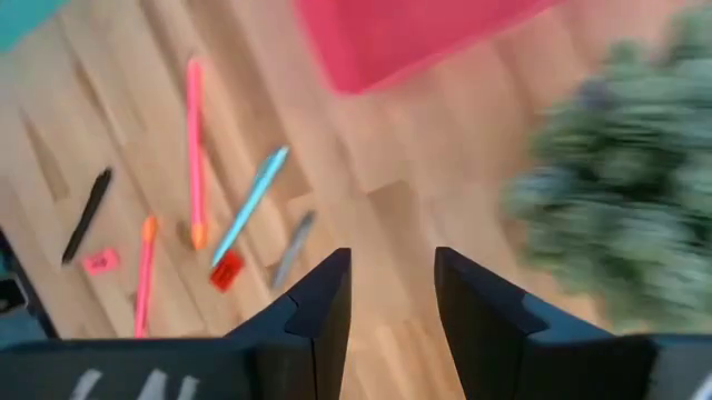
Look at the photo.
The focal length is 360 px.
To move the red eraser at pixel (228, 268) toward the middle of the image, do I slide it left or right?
right
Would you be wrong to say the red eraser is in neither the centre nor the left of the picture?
yes
